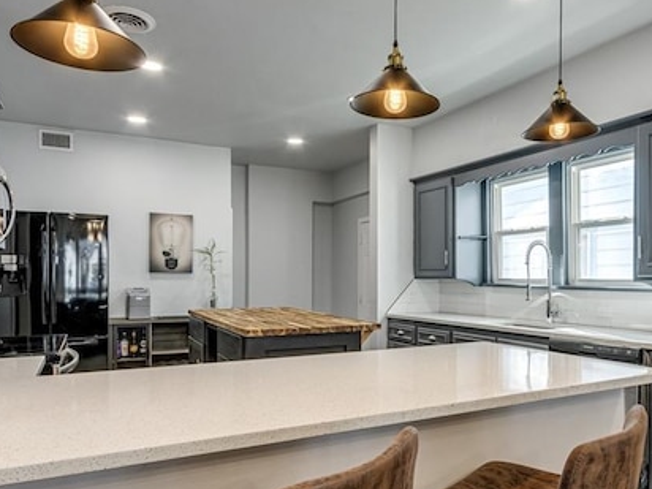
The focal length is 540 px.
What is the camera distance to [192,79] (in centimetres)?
434

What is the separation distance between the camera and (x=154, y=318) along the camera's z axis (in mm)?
5782

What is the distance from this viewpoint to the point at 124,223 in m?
5.94

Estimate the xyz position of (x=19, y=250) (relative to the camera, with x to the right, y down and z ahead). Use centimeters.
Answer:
(-286, 7, 498)

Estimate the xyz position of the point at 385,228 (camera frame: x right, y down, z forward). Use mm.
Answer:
(585, -146, 5346)

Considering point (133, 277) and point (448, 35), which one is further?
point (133, 277)

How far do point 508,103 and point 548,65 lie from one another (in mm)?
481

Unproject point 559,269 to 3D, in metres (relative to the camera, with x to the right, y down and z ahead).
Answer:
(1.78, 0.20, 4.11)

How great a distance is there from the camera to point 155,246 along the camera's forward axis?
6046 millimetres

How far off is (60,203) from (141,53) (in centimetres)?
454

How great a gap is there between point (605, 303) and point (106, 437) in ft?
12.1

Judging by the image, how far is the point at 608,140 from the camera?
358 centimetres

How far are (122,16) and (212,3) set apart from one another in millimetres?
570

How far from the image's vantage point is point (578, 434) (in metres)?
1.88

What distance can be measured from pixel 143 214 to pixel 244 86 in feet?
7.56

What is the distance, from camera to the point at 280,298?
24.3ft

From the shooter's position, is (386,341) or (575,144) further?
(386,341)

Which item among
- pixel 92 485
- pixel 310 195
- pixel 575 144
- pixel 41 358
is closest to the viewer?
pixel 92 485

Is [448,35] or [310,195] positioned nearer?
[448,35]

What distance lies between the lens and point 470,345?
2374mm

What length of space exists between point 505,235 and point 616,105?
1462 mm

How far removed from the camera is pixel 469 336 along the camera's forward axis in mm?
4080

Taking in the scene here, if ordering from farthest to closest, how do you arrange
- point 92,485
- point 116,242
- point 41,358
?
point 116,242, point 41,358, point 92,485
